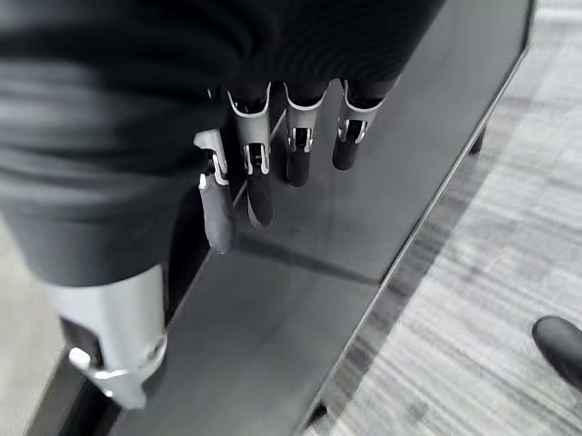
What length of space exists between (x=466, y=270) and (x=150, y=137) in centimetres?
66.8

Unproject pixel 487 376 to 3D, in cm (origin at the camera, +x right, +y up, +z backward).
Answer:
(38.0, -26.3, -51.8)

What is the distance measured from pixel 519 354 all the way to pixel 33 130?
69.1cm

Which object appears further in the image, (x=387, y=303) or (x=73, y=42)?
(x=387, y=303)

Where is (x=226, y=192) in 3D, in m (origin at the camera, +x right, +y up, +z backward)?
(-0.025, 0.019, -0.140)

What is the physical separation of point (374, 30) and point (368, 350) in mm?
683

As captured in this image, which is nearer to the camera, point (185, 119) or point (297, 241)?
point (185, 119)

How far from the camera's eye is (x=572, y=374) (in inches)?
17.50

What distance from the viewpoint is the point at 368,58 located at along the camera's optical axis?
0.077 metres

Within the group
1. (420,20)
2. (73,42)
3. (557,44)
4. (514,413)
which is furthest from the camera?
(557,44)

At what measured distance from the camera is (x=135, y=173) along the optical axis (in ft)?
0.204

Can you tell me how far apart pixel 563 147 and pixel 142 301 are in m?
0.764

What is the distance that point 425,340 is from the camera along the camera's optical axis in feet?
1.937

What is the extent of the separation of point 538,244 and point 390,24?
2.124ft

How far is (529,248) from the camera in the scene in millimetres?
531

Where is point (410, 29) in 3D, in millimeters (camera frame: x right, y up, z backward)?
(32, 48, -69)

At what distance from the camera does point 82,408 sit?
170 millimetres

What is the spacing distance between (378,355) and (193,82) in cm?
69.4

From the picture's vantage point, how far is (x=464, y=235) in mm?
598

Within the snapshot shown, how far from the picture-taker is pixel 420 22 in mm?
68

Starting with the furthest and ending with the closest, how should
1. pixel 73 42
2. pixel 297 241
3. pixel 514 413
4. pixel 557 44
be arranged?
pixel 557 44, pixel 514 413, pixel 297 241, pixel 73 42

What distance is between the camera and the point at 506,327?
1.708ft

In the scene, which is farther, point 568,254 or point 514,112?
point 514,112
